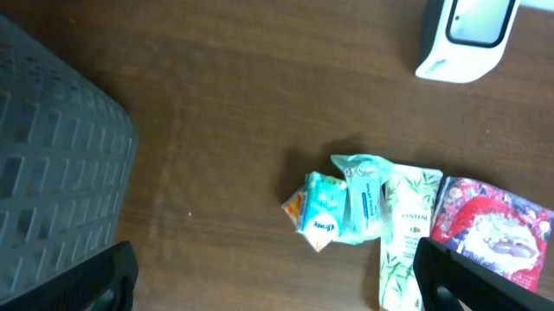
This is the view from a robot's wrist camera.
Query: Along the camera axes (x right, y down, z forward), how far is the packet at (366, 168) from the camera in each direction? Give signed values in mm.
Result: (113, 16, 357)
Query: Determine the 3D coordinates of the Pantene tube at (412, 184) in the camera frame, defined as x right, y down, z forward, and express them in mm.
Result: (179, 38, 372)
